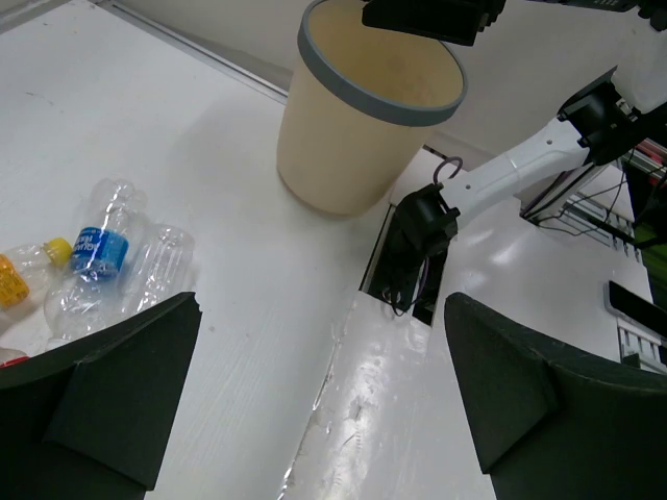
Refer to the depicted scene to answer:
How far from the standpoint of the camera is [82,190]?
1.877 feet

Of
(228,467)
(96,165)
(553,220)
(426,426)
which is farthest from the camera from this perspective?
(553,220)

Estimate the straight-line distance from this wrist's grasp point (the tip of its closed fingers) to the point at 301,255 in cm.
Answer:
48.1

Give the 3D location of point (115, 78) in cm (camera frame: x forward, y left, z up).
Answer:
(70.7, 38.8, 31.1)

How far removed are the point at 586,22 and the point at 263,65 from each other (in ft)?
1.879

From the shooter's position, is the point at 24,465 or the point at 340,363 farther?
the point at 340,363

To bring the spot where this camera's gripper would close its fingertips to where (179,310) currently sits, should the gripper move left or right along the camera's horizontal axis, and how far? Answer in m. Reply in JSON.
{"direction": "left", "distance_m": 0.046}

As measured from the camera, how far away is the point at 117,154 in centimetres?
62.3

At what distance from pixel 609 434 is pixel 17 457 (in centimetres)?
9.4

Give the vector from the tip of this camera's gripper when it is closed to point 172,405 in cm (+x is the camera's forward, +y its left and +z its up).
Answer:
(-2.2, 4.6, -3.1)

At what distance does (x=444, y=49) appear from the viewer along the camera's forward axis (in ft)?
1.843

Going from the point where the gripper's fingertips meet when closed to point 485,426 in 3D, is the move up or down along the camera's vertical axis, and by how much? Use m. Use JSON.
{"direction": "down", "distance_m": 0.030}

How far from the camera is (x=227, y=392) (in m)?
0.488

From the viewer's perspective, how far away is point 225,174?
668mm

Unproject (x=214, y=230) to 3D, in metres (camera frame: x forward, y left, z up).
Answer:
(0.603, 0.181, 0.037)

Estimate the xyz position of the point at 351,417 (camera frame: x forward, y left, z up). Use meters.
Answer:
(0.516, -0.019, -0.205)

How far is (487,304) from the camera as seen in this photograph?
680 mm

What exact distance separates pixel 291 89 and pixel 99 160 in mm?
311

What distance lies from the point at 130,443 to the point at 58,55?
830mm

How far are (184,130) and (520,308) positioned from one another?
2.137 ft

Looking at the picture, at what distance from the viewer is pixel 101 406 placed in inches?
3.55

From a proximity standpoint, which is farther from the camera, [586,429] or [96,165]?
[96,165]

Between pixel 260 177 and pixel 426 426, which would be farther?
pixel 260 177

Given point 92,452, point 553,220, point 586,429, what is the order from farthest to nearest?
1. point 553,220
2. point 92,452
3. point 586,429

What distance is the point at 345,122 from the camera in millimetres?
515

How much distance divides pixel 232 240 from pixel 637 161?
32.85 inches

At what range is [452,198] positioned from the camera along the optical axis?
0.553m
